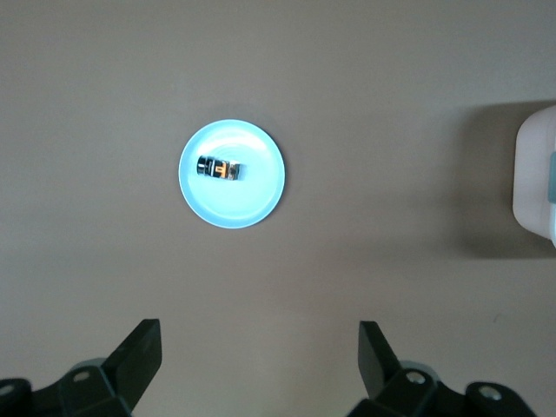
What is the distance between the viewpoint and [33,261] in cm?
65.5

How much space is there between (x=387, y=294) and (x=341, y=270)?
0.093 meters

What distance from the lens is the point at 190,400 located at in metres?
0.670

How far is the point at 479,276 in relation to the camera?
57.9 cm

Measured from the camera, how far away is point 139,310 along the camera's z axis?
650 millimetres

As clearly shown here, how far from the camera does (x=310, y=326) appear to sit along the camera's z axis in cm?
62.2

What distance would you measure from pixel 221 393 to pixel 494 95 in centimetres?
72.3

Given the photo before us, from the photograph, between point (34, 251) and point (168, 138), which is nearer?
point (168, 138)

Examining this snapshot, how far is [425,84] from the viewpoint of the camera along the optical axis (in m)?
0.540

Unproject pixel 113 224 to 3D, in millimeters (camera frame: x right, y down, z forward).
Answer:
(-313, 23, 627)

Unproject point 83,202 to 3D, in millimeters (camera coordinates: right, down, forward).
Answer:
(-369, -18, 626)

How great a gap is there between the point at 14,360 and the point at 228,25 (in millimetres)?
785

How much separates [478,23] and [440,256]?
0.376 meters

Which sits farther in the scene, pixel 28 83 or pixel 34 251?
pixel 34 251

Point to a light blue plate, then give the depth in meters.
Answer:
(244, 203), 0.592 meters

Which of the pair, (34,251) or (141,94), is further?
(34,251)

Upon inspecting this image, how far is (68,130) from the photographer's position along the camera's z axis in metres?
0.607

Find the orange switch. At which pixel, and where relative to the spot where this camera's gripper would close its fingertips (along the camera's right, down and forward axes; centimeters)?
[220,168], offset (-9.0, -13.5, 39.3)

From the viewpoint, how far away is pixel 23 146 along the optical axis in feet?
2.034

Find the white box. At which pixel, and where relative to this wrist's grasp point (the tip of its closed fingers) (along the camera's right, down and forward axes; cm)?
[536, 183], offset (37.0, -10.2, 30.6)
